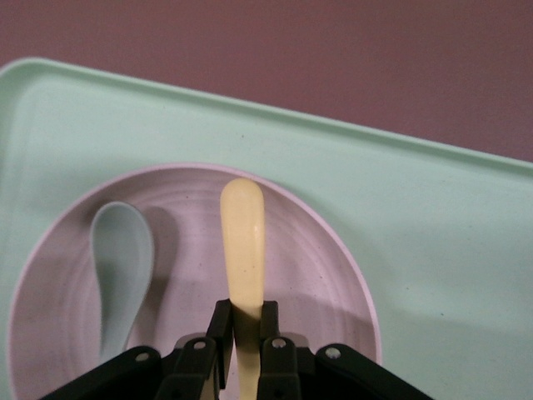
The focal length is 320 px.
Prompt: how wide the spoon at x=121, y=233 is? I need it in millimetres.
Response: 32 mm

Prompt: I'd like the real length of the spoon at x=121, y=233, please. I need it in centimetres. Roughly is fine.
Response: 7 cm

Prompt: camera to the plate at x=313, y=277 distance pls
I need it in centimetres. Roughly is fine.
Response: 19 cm

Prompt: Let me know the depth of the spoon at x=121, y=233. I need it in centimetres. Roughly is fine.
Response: 18 cm

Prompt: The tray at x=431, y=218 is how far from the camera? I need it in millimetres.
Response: 184 mm

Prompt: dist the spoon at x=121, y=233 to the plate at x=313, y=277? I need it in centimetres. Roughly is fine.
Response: 11 cm

